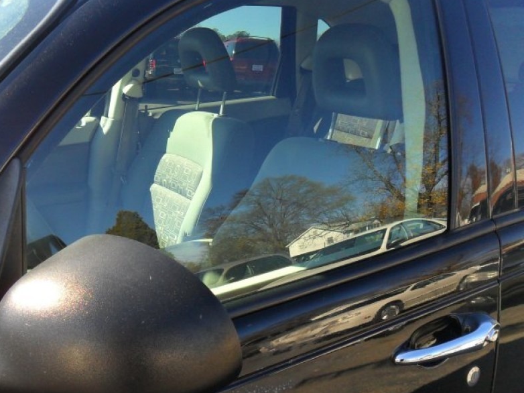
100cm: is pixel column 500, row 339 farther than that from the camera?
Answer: yes
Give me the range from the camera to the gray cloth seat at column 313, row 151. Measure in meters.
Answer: Its depth is about 2.616m.
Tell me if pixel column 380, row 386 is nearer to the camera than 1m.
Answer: no
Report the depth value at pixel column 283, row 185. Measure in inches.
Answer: Maybe 99.6in.
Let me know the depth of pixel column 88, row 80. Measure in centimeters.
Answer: 215.7cm or so.
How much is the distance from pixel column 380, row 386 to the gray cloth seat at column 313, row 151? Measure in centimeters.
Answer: Estimated: 56.4cm.
